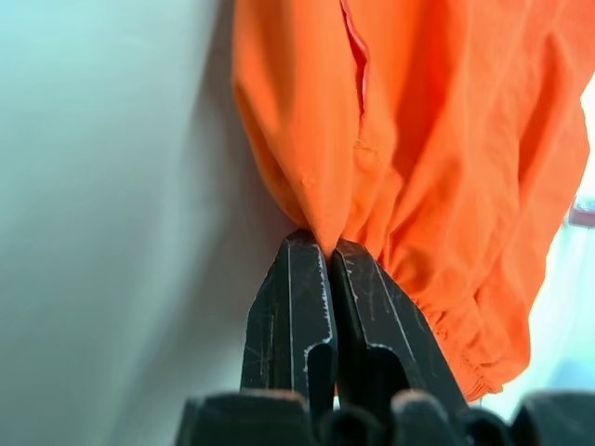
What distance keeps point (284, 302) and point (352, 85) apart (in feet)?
0.179

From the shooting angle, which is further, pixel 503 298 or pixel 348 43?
pixel 503 298

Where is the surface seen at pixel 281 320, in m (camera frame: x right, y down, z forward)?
(-0.002, 0.017, 0.062)

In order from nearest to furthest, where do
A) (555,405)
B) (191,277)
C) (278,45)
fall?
(555,405), (278,45), (191,277)

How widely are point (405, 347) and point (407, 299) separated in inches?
0.46

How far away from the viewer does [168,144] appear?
0.083 metres

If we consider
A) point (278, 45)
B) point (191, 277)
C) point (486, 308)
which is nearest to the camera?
point (278, 45)

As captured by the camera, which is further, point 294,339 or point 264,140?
point 264,140

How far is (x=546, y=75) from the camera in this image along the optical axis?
0.579 feet

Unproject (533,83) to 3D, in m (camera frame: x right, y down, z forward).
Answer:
(0.113, -0.065, 0.173)

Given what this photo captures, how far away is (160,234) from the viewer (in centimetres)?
8.7

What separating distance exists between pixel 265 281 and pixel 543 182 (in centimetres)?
18.6

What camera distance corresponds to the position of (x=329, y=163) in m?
0.078

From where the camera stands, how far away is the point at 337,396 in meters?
0.067

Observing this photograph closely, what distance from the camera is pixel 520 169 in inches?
6.97

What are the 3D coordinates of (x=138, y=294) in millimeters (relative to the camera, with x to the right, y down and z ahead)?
(-37, 17, 87)

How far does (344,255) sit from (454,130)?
0.219ft

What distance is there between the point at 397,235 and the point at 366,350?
0.201 ft

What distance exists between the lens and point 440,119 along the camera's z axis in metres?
0.113

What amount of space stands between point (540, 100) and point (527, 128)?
0.050 ft

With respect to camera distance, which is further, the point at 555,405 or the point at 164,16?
the point at 164,16

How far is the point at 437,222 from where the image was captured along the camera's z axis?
0.379 ft

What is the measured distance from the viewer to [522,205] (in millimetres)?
179
